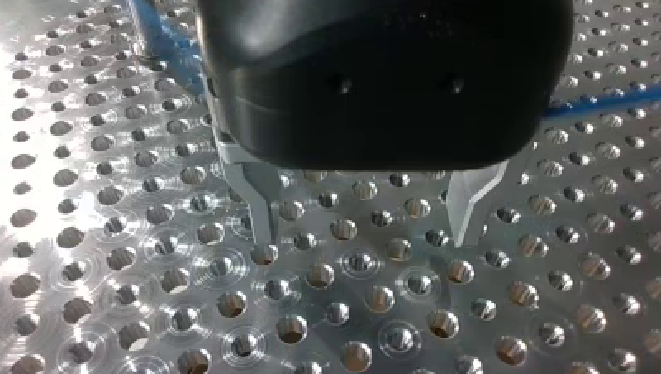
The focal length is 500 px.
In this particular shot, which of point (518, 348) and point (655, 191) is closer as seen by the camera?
point (518, 348)

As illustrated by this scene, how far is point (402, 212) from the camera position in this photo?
17.7cm

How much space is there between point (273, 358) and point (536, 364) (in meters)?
0.075

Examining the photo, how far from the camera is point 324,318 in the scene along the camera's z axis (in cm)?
14.9

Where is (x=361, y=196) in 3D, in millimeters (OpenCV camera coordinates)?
(11, 3, 182)

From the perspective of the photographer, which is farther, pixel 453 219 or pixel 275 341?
pixel 453 219

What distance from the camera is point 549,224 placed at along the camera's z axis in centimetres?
17.5

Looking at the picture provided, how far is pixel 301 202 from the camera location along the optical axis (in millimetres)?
179

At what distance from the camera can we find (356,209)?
178 mm

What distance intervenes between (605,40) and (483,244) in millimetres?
152

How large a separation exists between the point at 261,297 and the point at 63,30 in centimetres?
18.0

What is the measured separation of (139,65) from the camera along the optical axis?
0.752 feet

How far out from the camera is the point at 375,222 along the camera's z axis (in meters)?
0.175

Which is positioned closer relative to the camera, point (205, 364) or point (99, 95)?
point (205, 364)

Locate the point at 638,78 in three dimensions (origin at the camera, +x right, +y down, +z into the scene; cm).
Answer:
(14.2, -5.0, 23.3)

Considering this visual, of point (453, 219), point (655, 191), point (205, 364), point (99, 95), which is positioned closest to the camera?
point (205, 364)

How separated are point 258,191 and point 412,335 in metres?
0.062

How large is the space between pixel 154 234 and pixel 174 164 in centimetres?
3.2

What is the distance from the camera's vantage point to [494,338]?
0.481 feet

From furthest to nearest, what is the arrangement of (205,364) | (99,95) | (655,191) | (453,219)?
(99,95), (655,191), (453,219), (205,364)

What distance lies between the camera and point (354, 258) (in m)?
0.164

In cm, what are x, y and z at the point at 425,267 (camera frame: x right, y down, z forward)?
(3.1, 2.6, 16.2)

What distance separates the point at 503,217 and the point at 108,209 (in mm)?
140
